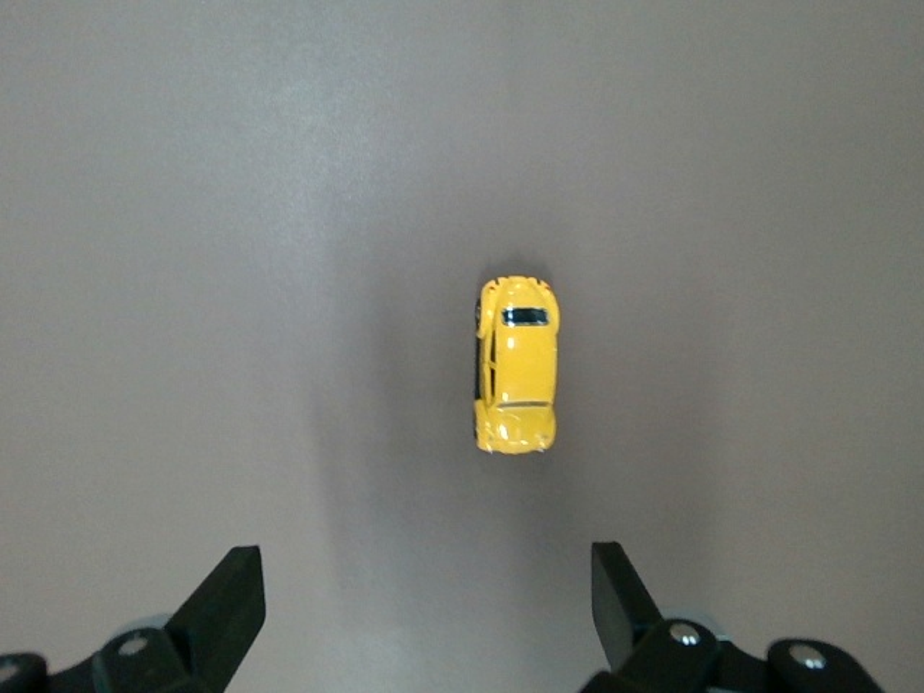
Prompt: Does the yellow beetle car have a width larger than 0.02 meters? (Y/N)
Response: Y

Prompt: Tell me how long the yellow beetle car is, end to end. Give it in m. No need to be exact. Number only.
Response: 0.10

